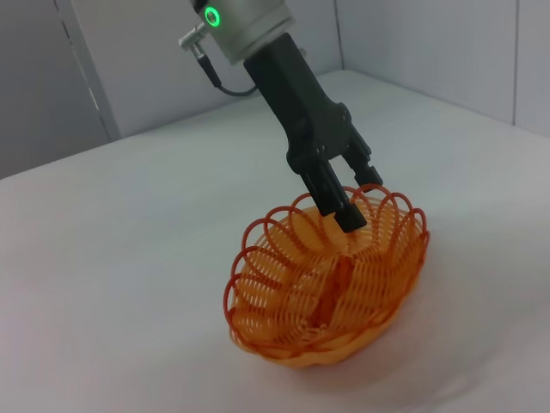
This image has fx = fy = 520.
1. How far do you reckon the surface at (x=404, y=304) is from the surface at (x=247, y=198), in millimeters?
About 238 mm, straight-line.
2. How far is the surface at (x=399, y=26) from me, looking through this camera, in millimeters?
It's roughly 707 mm from the lens.
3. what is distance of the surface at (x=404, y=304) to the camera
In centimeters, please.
It's roughly 36.9 cm from the lens.
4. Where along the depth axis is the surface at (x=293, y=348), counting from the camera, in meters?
Around 0.309 m.
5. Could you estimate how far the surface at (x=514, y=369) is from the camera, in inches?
I'd estimate 12.0 in.
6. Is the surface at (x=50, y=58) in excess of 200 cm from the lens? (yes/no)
No
